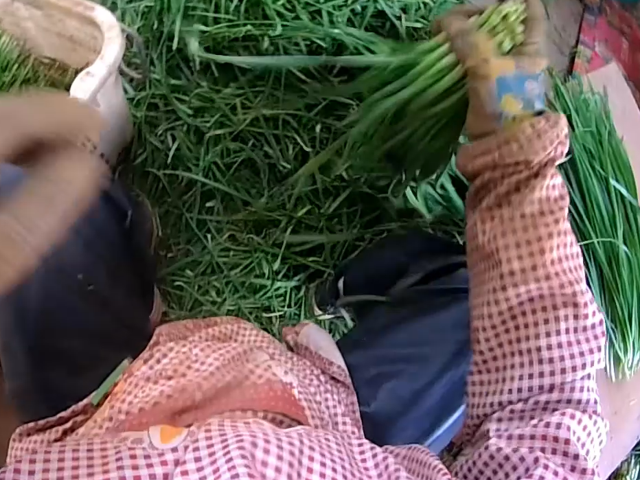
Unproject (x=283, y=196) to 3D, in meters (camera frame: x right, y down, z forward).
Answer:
(-0.064, -0.077, 0.756)

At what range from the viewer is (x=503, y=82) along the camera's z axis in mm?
262

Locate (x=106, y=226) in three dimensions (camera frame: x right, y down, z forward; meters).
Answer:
(-0.203, -0.015, 0.369)

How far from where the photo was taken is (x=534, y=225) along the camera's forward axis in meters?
0.274

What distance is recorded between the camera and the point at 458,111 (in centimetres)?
32.4

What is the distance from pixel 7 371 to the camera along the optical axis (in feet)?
1.003

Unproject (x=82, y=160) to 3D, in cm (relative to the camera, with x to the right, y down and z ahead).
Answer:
(-10.1, -3.6, 15.9)

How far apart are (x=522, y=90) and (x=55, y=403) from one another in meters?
0.458

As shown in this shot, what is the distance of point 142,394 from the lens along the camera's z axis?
312 millimetres

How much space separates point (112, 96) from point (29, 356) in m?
0.406

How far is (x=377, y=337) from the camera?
18.16 inches

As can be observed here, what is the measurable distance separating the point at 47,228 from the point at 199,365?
0.221 m

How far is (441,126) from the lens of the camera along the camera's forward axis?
0.345 metres

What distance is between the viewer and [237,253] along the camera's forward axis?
747 millimetres

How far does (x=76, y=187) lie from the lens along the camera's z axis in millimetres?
160

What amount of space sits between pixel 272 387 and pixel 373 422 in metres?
0.130
